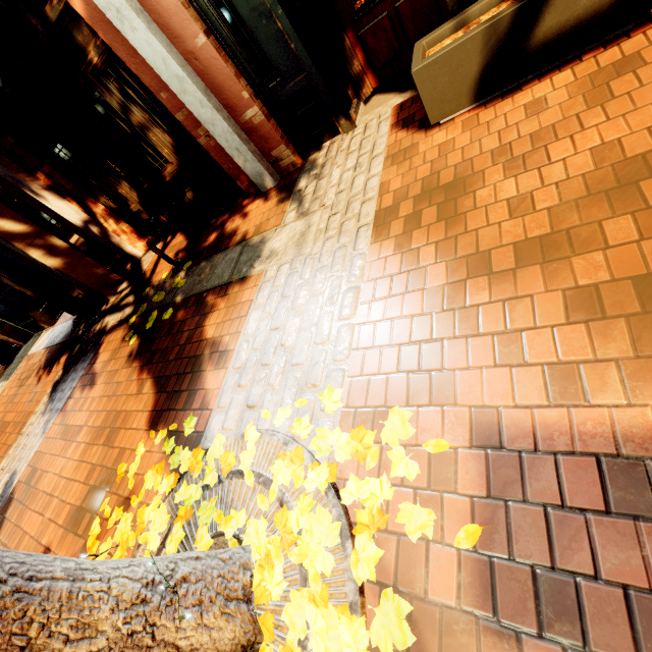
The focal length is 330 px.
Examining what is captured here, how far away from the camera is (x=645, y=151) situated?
5.77 ft

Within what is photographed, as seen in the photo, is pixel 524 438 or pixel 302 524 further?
pixel 302 524

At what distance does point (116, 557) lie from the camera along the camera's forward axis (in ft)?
7.95

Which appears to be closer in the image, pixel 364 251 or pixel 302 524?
pixel 302 524

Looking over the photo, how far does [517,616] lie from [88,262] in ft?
25.1

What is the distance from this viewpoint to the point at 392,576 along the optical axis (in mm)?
1409

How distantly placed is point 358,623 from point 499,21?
12.1ft

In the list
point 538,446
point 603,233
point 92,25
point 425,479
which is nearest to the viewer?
point 538,446

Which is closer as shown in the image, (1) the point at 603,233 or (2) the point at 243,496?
(1) the point at 603,233

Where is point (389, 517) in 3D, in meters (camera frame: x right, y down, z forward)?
(0.30, 0.90, 1.53)

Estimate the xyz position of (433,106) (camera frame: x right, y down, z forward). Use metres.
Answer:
(0.93, -1.90, 2.82)

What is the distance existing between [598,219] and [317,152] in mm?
3474

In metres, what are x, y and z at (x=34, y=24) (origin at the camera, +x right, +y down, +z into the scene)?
(-3.33, -3.43, 3.71)

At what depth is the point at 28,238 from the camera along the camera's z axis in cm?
557

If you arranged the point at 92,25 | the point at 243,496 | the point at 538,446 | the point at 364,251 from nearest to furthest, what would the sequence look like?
the point at 538,446, the point at 243,496, the point at 364,251, the point at 92,25

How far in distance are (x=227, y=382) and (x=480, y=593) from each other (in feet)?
7.14

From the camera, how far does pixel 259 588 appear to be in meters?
1.68

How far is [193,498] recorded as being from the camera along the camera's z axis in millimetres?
2285

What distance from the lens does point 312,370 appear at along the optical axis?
7.50ft

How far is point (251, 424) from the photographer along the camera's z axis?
234 centimetres

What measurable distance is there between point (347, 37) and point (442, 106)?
7.75 feet

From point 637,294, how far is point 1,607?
8.63 ft

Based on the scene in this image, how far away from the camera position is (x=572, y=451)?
4.21ft
